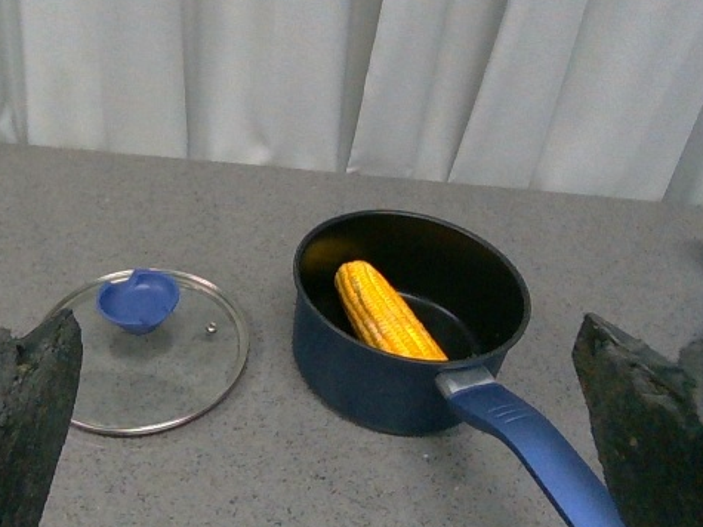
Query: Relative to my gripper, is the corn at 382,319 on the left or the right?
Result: right
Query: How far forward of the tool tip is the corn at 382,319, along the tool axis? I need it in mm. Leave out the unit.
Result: 262
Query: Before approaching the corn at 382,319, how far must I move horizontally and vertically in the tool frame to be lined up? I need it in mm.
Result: 74 to the right, 211 down
